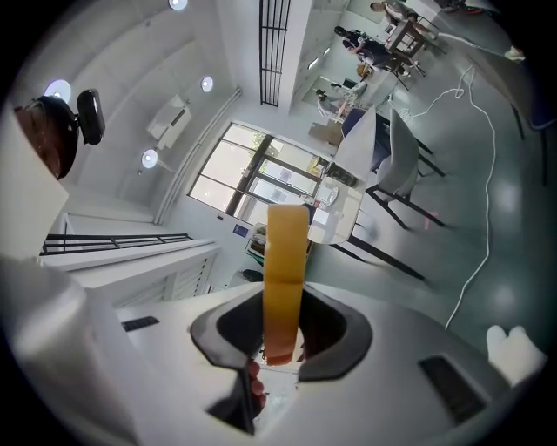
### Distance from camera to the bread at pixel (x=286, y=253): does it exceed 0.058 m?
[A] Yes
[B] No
[A]

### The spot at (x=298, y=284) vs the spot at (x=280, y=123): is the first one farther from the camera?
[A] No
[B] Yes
[A]

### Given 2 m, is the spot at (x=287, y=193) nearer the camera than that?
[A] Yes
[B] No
[B]

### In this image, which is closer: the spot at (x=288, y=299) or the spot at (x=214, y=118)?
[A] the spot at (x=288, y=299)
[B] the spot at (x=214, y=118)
[A]

